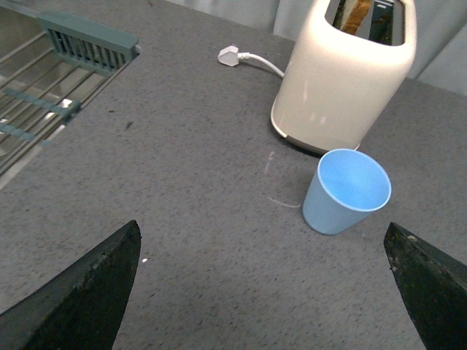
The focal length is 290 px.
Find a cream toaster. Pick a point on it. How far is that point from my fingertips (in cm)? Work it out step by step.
Where the fingertips would meet: pixel (262, 232), depth ≈ 10.2 cm
Cream toaster: pixel (349, 73), depth ≈ 31.2 cm
Ahead = object depth - fingertip depth = 31.2 - 10.2 = 21.0 cm
Right of the fingertips ≈ 11.5 cm
Down from the fingertips ≈ -13.3 cm
Straight-line distance = √(ahead² + right² + down²) = √(21.0² + 11.5² + (-13.3)²) = 27.4 cm
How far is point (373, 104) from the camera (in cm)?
33.6
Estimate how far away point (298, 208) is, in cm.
36.7
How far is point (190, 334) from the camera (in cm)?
27.0
